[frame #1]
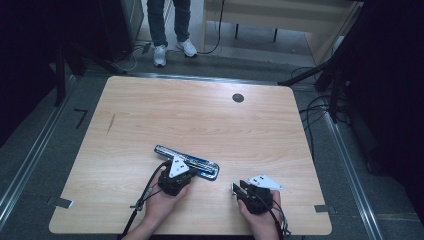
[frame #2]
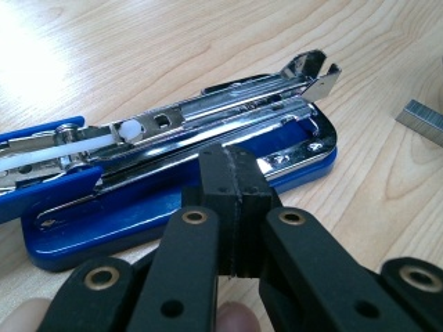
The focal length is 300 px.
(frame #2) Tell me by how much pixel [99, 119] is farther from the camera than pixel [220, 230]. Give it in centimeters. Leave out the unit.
6.5
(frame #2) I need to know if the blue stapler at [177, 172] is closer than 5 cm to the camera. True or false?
False
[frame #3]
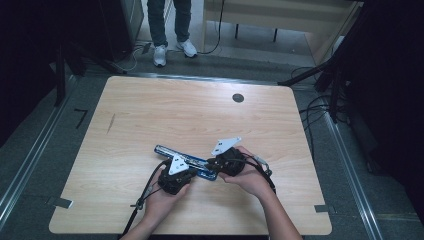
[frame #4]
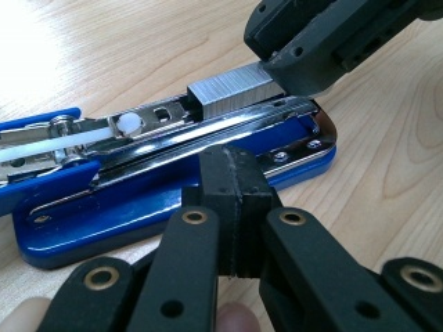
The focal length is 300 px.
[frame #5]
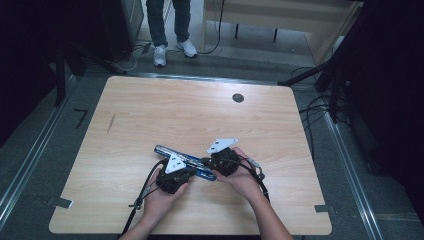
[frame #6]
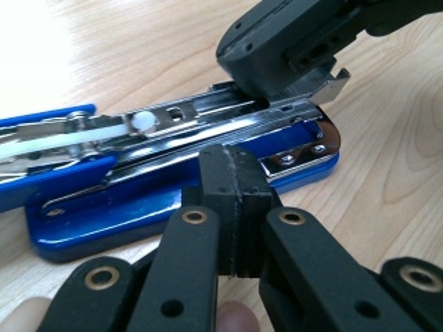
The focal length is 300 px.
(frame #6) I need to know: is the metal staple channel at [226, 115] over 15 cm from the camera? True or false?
False
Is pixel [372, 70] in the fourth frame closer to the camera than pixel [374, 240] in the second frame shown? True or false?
False
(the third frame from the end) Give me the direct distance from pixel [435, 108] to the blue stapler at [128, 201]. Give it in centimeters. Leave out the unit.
18.2
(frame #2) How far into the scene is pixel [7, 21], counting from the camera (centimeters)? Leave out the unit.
17.7
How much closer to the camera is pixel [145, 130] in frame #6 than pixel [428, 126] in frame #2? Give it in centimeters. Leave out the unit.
6.8
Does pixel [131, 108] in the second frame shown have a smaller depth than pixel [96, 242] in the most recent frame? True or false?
False
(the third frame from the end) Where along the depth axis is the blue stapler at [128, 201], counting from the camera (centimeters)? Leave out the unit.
10.3
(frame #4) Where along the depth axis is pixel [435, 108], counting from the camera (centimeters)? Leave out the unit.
18.5
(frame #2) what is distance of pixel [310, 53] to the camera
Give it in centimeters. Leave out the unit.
12.4
